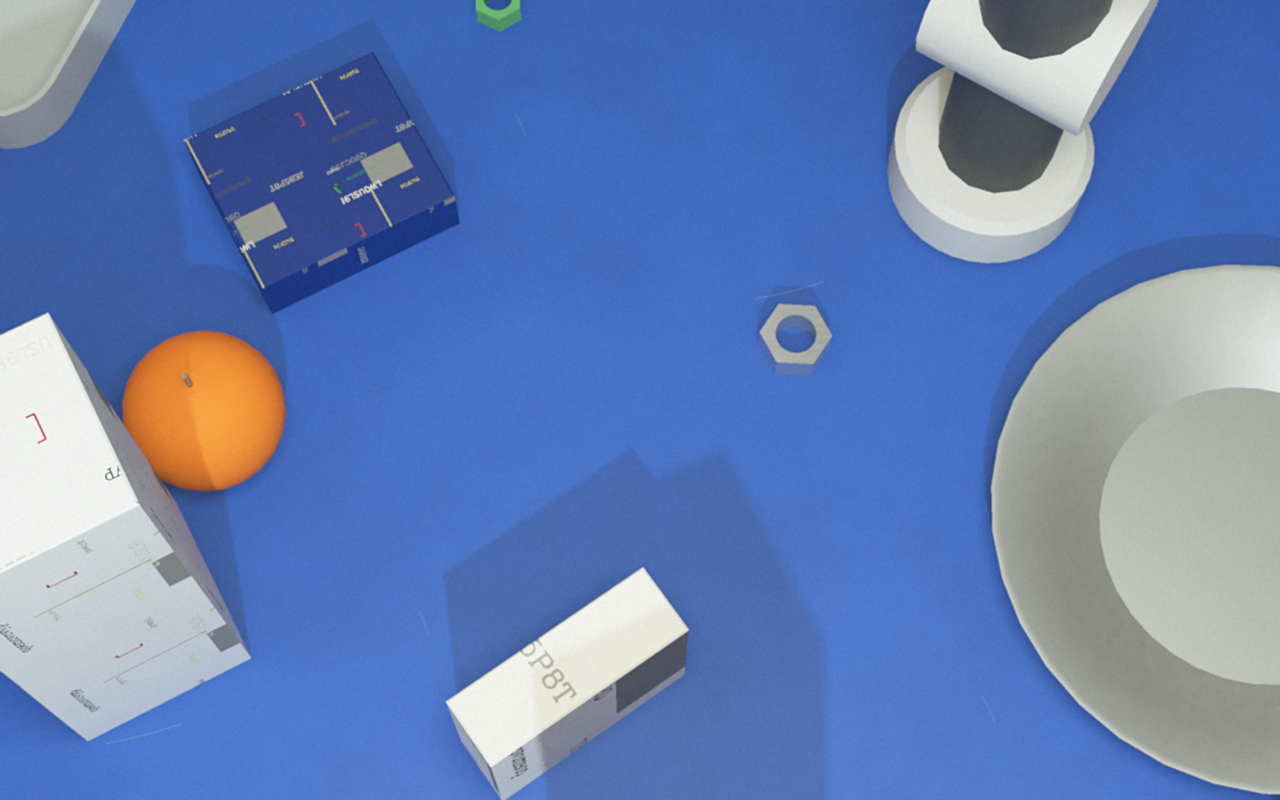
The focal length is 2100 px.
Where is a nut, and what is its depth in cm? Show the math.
Pixel: (794, 320)
Endpoints: (759, 338), (830, 341)
Span in the image = sqrt((830 - 759)^2 + (341 - 338)^2) = 71 px
Real span ≈ 2.9 cm
Distance from the camera = focal length * real span / span in the image = 2100 * 2.9 / 71 = 85.8 cm
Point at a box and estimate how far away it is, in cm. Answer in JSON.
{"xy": [93, 552], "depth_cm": 65.2}
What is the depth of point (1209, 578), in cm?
83.3
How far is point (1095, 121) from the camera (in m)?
0.908
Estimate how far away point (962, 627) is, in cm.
83.0
